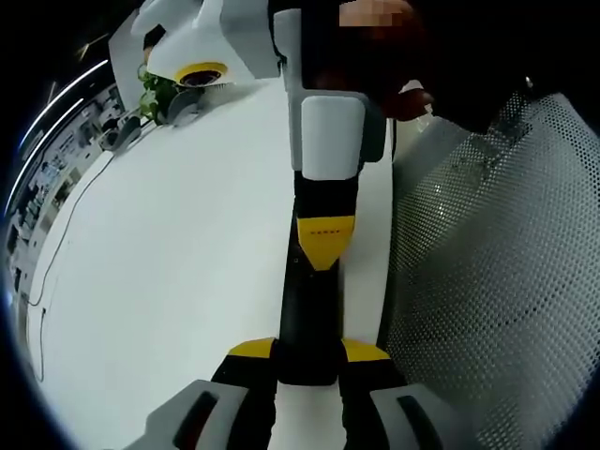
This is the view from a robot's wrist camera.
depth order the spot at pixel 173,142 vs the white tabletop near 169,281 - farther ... the spot at pixel 173,142
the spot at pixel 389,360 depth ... 7.4 cm
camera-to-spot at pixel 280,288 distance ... 14.6 cm
